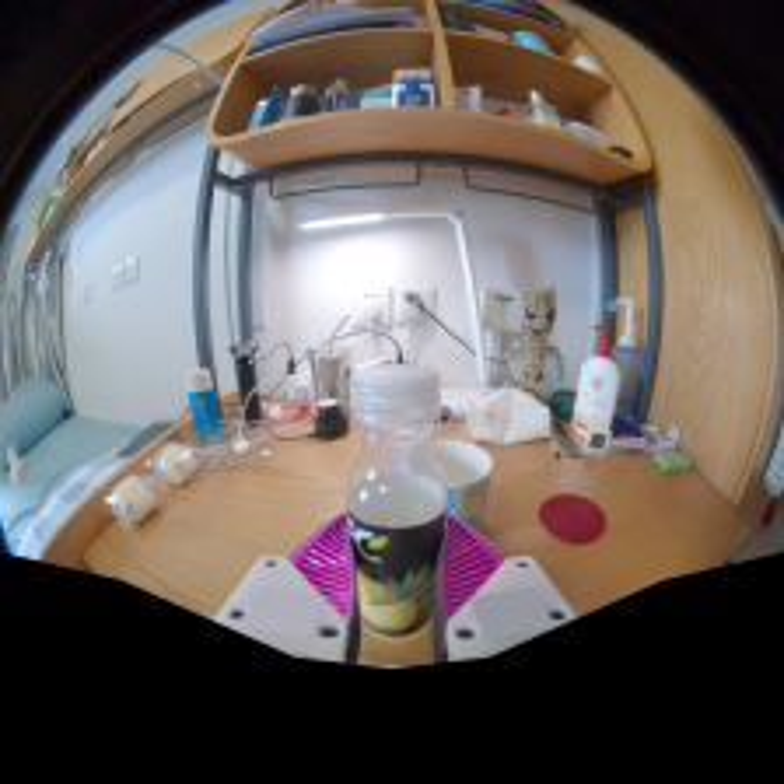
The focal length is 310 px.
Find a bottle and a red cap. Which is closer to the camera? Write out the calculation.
Bottle: at (397, 516), depth: about 10.2 cm
Red cap: at (603, 348), depth: about 41.2 cm
Depths: 10.2 < 41.2
Closer to the camera: bottle
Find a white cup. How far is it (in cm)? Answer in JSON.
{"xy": [467, 470], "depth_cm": 29.8}
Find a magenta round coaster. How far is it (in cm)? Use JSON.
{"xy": [568, 519], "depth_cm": 27.5}
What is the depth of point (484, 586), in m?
0.079
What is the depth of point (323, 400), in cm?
50.0
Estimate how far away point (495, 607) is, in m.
0.067
